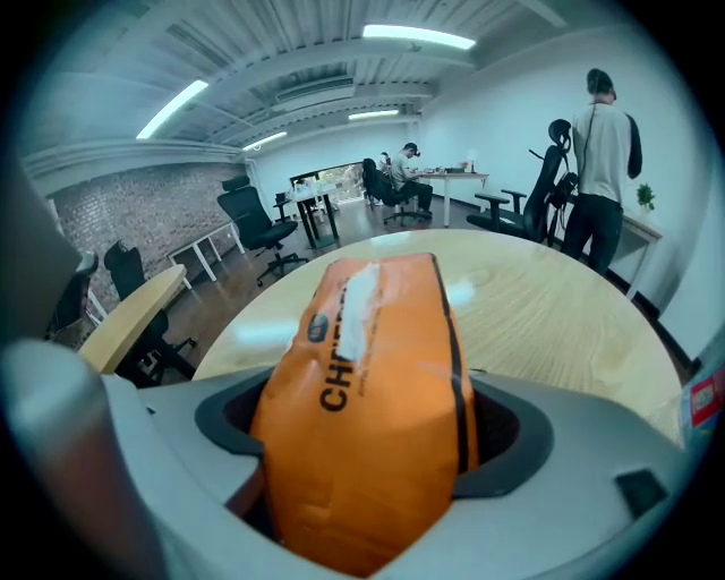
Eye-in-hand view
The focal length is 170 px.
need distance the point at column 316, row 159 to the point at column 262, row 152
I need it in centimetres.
Roughly 152 cm.
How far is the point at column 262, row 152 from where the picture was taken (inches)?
Roughly 137 in.
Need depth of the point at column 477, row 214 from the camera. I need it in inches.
Roughly 43 in.
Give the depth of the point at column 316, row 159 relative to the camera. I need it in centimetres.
Roughly 409 cm.
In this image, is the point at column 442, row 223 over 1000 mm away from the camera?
Yes.
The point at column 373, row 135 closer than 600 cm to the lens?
Yes.
